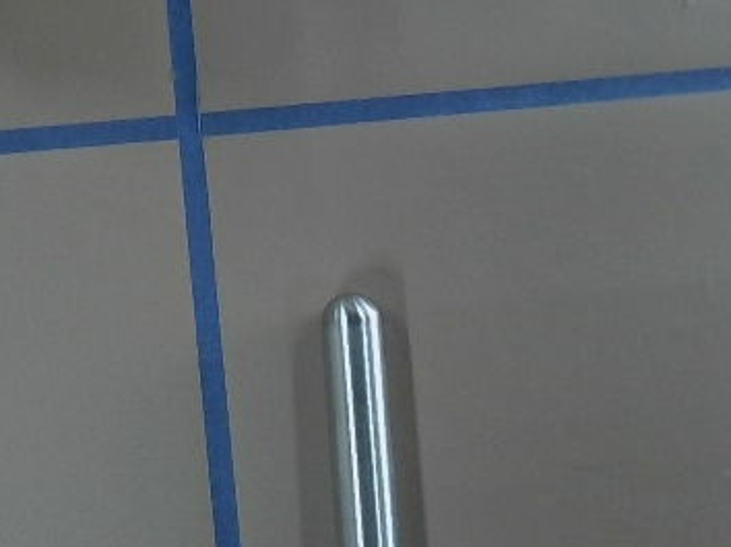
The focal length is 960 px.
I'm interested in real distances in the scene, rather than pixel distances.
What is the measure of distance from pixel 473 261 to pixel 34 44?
0.640 ft

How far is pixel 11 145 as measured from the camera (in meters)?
0.369

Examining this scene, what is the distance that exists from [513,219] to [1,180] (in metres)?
0.204

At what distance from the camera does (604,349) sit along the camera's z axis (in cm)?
39.5

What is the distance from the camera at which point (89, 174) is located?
0.372 metres

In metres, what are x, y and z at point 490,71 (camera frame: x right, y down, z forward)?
(0.050, -0.081, 0.387)

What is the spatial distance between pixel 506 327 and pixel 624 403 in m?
0.056

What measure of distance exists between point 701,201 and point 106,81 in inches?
9.57

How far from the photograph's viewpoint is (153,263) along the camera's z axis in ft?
1.233

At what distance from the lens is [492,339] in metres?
0.391

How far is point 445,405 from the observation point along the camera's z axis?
1.277 ft

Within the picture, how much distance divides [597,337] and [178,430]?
0.171 m

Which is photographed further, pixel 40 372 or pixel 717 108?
pixel 717 108

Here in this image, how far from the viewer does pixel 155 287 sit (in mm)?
376

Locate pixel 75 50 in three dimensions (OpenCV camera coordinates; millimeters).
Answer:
(-115, -88, 370)

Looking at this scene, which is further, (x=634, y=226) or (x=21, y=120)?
(x=634, y=226)

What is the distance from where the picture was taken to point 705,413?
400 mm

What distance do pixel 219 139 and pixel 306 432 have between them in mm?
121

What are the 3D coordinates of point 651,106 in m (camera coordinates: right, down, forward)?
(0.115, -0.068, 0.394)

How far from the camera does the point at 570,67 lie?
1.281 feet
